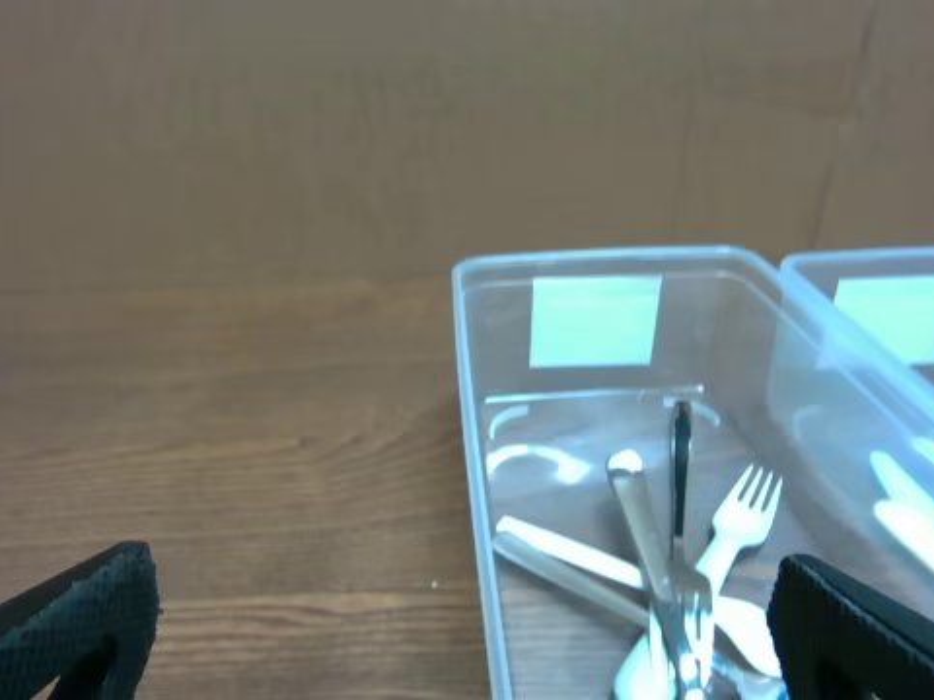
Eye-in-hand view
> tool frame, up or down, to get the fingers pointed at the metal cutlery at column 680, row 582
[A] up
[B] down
B
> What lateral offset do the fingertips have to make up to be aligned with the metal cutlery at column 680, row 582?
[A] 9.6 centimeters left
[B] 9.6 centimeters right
B
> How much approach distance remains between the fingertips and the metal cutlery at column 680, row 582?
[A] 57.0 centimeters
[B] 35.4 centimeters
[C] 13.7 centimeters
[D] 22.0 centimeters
C
